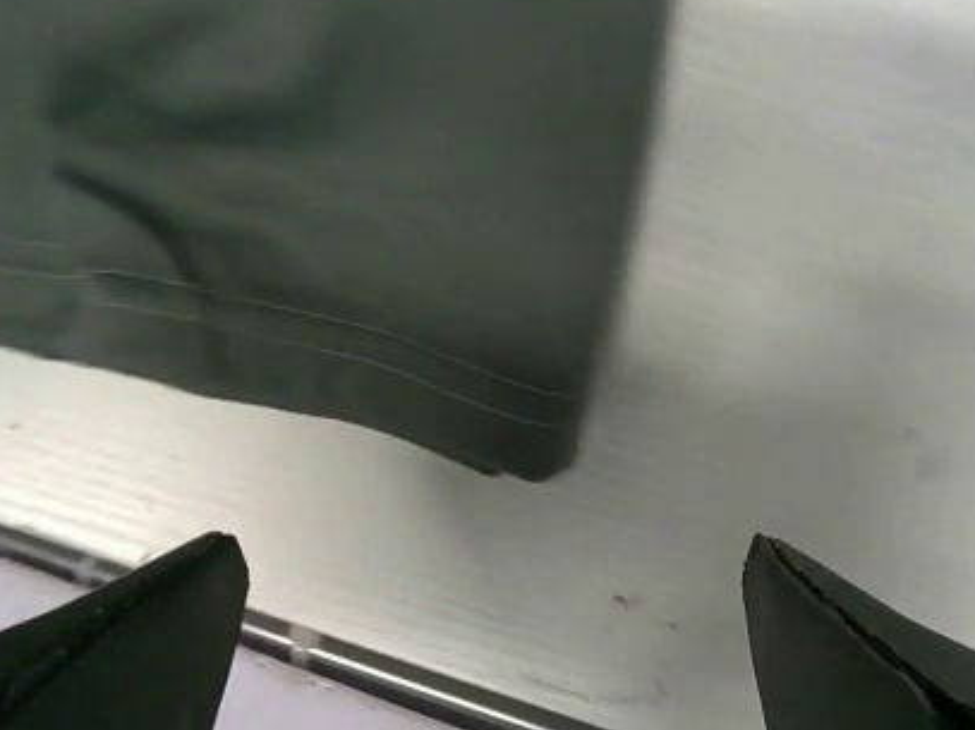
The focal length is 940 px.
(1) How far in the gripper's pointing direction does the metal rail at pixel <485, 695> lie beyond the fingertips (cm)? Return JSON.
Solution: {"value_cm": 2.3}
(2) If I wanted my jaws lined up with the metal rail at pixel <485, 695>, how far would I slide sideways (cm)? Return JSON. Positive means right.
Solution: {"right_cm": -0.6}
